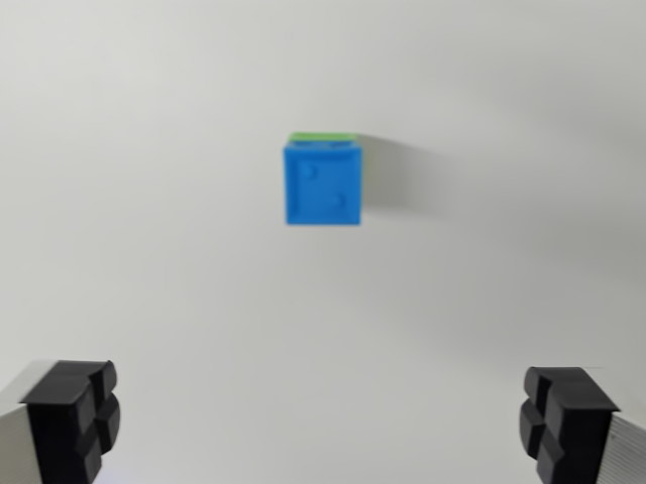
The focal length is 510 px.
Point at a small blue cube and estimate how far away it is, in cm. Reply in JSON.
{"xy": [321, 160], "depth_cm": 34.6}
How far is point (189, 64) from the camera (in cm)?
42.2
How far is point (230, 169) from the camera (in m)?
0.45
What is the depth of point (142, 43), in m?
0.42
